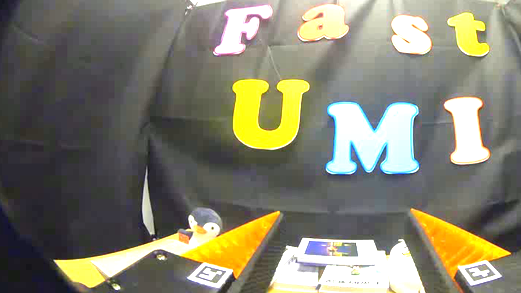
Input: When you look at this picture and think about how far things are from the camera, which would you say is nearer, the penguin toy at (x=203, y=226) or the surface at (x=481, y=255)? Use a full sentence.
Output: The penguin toy at (x=203, y=226) and the surface at (x=481, y=255) differ in depth, and the closer of them is the surface at (x=481, y=255).
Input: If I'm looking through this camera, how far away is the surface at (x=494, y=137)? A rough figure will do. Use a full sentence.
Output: From the viewpoint of this photo, the surface at (x=494, y=137) is 25 inches away.
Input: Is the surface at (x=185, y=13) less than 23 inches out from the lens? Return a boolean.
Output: False
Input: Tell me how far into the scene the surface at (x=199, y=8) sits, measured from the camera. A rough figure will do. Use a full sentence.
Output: The camera sees the surface at (x=199, y=8) at a depth of 48 inches.
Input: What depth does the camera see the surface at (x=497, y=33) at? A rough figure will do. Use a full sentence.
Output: Looking through the camera, the surface at (x=497, y=33) is about 24 inches away.
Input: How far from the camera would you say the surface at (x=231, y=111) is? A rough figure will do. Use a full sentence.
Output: The distance between the camera and the surface at (x=231, y=111) comes out to 42 inches.
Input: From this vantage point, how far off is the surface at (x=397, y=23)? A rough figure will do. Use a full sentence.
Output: The surface at (x=397, y=23) is at a depth of 34 inches.
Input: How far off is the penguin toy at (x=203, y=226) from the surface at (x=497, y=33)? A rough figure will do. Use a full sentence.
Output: Going straight from the surface at (x=497, y=33) to the penguin toy at (x=203, y=226) covers 61 inches.
